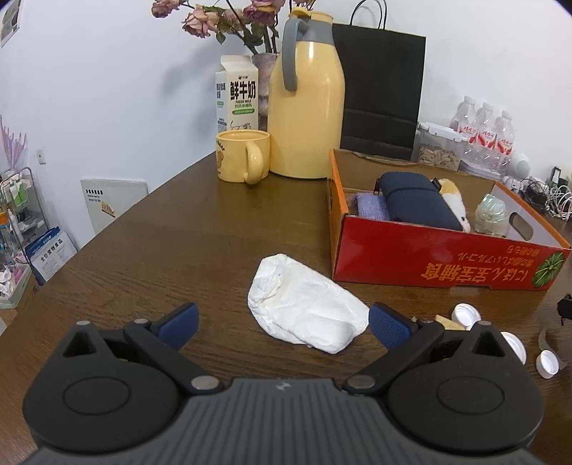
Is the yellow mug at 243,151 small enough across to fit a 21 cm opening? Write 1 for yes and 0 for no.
1
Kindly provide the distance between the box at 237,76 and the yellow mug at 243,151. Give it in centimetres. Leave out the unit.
20
